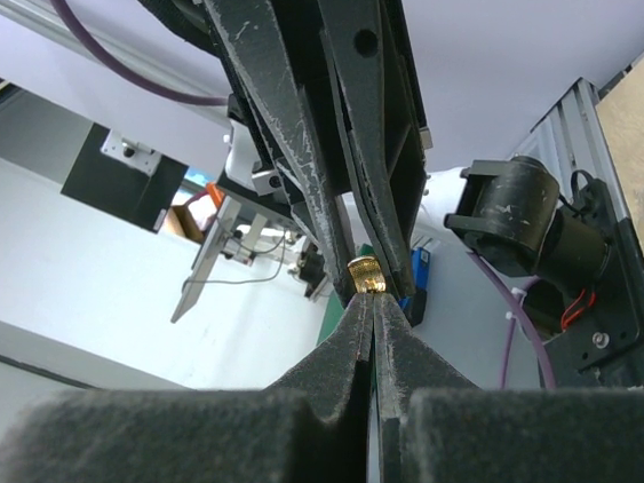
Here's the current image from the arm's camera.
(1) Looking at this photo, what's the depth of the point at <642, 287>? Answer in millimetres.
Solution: 377 millimetres
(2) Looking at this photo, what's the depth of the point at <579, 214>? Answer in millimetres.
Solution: 477 millimetres
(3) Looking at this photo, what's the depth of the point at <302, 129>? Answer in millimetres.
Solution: 158 millimetres
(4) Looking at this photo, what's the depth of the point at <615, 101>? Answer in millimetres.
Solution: 527 millimetres
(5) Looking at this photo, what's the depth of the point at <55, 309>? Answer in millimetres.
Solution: 2710 millimetres
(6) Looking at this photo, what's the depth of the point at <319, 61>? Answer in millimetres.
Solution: 165 millimetres
